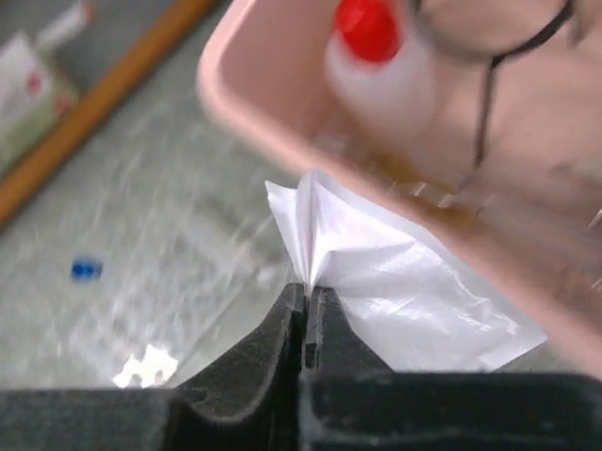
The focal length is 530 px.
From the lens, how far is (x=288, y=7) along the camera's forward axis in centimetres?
28.8

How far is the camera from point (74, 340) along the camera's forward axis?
0.454 m

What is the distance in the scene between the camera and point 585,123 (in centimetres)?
34.7

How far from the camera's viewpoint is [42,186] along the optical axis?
18.87 inches

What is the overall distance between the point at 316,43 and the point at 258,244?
0.522 feet

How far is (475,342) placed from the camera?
0.147 m

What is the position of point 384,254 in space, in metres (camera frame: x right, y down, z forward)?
(0.023, 0.008, 0.142)

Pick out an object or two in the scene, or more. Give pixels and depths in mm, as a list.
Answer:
- creased white paper triangle [405, 284]: 144 mm

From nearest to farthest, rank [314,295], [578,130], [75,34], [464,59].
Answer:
[314,295] → [464,59] → [578,130] → [75,34]

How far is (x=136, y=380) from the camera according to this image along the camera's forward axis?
1.418 feet

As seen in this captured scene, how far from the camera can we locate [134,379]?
0.433 meters

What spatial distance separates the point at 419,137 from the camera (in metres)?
0.381

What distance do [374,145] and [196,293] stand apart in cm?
18.1

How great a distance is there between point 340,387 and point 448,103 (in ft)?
1.224

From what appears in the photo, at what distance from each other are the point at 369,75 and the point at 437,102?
11.7cm

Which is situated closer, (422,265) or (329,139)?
(422,265)

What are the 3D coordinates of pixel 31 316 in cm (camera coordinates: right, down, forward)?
(-23.2, 7.9, 47.0)

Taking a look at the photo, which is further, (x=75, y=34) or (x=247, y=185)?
(x=75, y=34)
